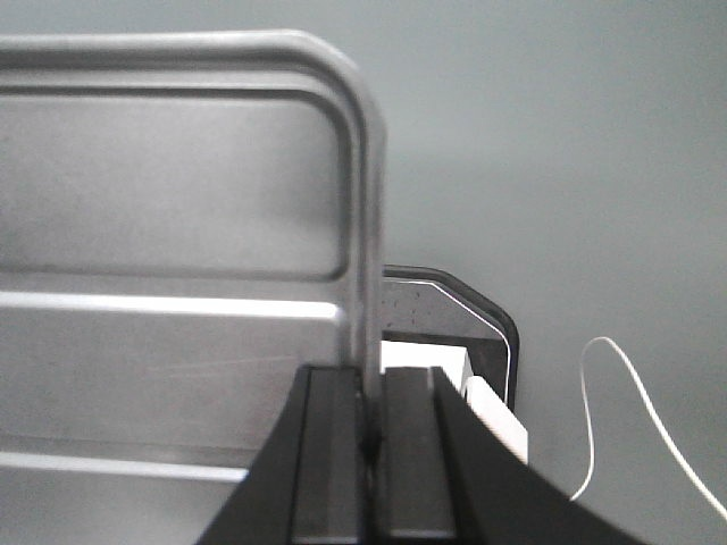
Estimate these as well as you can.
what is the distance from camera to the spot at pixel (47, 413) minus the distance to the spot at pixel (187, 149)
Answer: ~2.5cm
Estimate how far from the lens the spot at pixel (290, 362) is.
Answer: ~12.3cm
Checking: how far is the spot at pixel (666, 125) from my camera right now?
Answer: ~97.5cm
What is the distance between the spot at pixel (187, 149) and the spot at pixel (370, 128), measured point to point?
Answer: ~3.7cm
